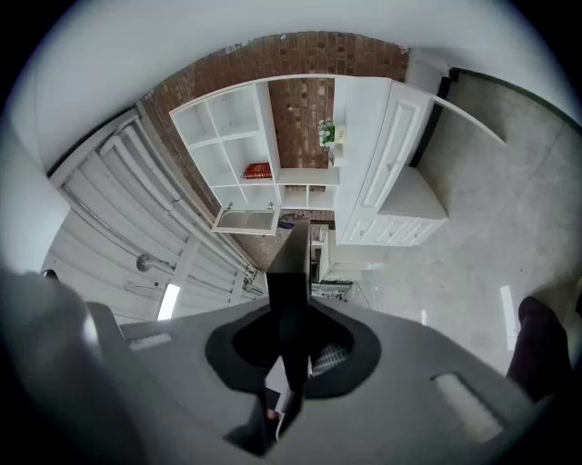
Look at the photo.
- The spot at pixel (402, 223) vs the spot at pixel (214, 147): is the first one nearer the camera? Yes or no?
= yes
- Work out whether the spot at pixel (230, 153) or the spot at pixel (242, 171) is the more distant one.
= spot at pixel (242, 171)
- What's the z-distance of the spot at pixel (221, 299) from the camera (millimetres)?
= 2966
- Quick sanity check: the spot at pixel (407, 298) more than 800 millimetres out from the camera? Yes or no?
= yes
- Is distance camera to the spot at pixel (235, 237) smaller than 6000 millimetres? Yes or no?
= yes
